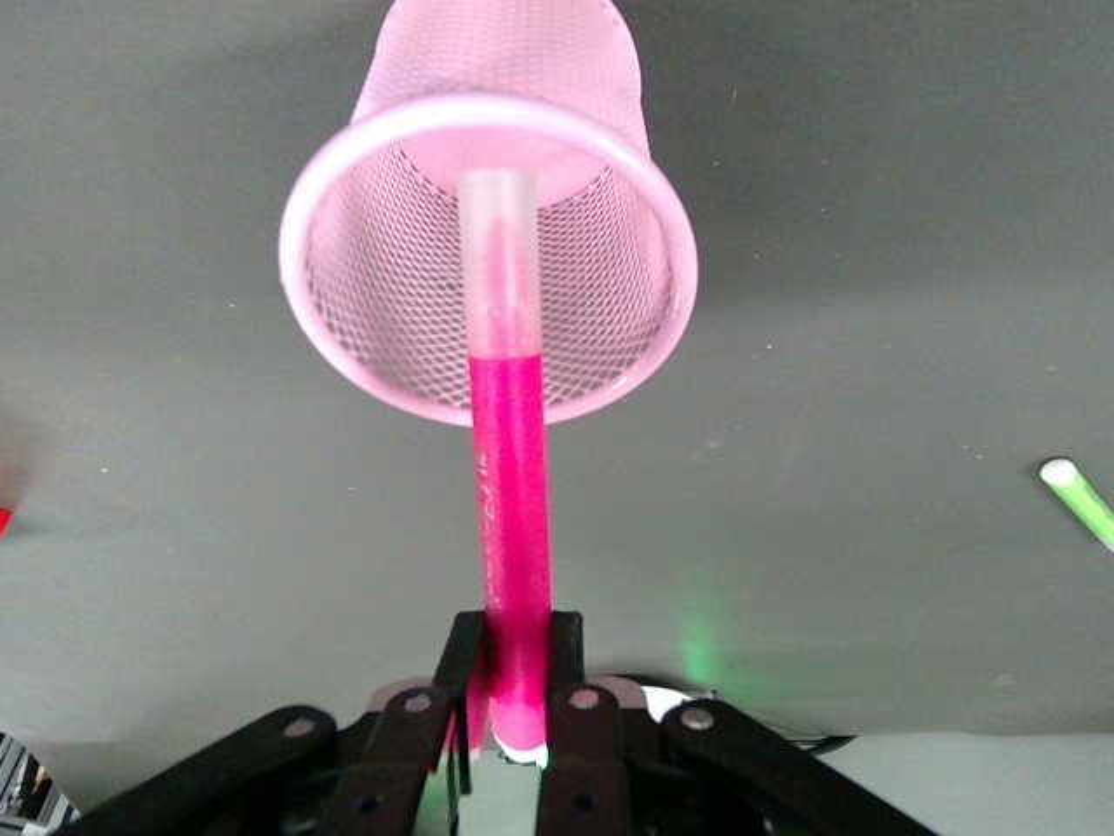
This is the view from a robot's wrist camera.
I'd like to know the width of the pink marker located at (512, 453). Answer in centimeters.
Somewhere near 1.5 cm.
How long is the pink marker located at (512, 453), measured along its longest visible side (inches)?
Approximately 5.1 in.
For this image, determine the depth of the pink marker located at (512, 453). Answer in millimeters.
The camera is 135 mm from the pink marker located at (512, 453).
